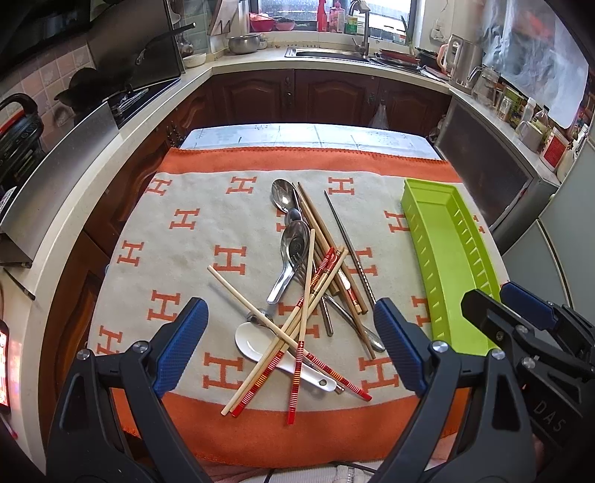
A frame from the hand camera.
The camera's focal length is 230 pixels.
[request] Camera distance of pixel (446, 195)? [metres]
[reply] Pixel (446, 195) sits about 0.349m away.
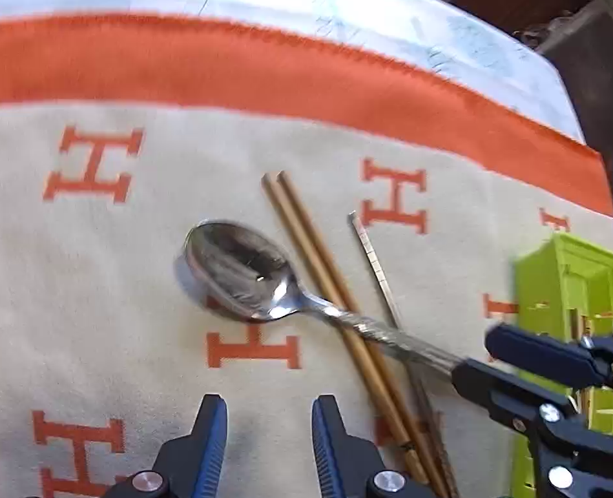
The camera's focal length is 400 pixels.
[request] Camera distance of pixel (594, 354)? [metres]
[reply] Pixel (594, 354) sits about 0.132m away.
